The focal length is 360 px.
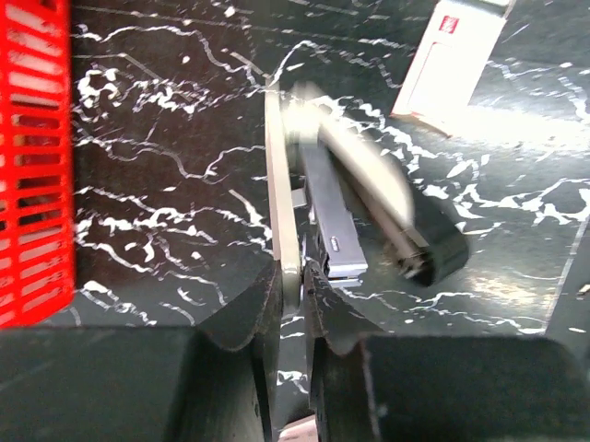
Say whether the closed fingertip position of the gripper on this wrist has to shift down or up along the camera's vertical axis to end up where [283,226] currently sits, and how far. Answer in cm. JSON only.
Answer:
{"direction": "up", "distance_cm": 1.8}

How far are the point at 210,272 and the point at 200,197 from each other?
6.3 cm

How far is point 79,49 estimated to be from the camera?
303 mm

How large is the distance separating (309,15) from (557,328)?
26.5 centimetres

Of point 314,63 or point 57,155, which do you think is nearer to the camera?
point 314,63

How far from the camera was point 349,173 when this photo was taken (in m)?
0.189

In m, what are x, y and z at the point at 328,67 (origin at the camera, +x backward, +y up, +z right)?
(-0.245, 0.107, 0.022)

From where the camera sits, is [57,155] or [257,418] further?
[57,155]

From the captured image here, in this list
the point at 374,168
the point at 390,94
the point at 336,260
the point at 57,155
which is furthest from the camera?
the point at 57,155

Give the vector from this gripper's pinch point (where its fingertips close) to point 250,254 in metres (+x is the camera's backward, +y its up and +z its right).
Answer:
(-0.137, -0.005, -0.035)

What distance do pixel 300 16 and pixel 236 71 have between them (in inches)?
2.35

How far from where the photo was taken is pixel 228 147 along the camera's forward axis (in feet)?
0.909

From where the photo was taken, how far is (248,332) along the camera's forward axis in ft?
0.255

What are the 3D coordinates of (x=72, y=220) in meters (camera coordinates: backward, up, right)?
(-0.327, 0.004, -0.205)

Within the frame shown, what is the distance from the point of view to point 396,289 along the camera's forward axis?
25.6 cm

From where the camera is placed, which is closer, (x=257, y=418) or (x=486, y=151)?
(x=257, y=418)

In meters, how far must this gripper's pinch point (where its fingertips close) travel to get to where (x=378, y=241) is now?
0.122

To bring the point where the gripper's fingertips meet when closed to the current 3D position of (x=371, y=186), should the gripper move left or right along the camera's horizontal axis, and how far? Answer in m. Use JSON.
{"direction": "right", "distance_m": 0.038}

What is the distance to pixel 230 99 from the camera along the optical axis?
27.0 cm

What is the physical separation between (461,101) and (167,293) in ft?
0.895

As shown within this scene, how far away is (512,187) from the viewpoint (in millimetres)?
223

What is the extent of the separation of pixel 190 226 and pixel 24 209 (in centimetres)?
12.5

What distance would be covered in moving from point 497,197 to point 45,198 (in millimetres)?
343

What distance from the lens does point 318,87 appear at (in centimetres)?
24.9

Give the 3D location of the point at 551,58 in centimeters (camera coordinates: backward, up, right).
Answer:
(-20.6, 9.6, 14.8)

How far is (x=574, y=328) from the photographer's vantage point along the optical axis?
0.229 meters

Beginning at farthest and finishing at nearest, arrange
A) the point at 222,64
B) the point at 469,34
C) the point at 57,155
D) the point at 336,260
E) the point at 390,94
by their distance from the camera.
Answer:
the point at 57,155
the point at 222,64
the point at 390,94
the point at 469,34
the point at 336,260
